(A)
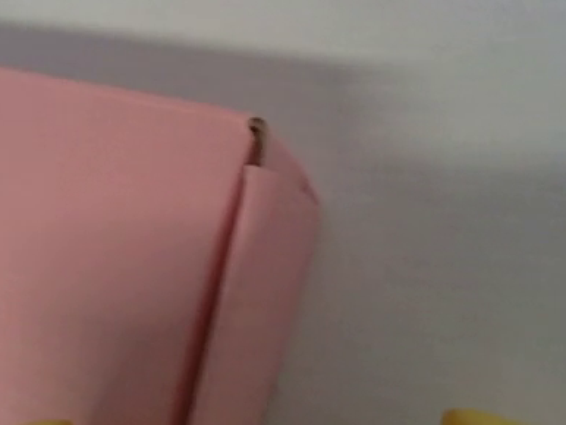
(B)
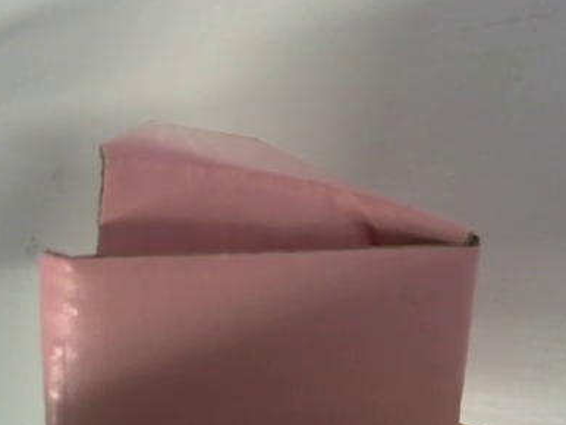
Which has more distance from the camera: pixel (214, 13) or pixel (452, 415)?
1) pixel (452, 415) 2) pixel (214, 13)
2
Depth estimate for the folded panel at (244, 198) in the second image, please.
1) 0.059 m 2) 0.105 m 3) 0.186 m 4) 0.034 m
1
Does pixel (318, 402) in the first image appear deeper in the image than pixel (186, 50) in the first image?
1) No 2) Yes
1
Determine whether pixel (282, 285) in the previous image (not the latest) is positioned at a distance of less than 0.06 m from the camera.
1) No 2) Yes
1
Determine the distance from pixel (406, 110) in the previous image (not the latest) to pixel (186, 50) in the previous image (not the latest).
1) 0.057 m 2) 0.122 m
1
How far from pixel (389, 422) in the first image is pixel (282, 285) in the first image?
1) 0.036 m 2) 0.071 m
1
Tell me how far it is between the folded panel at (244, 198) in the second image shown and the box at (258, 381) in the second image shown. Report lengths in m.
0.019 m
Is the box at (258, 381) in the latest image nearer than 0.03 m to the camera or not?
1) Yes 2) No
2
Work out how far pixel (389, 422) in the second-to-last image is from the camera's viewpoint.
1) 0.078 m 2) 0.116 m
2
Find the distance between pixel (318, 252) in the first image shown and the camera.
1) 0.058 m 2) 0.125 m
2
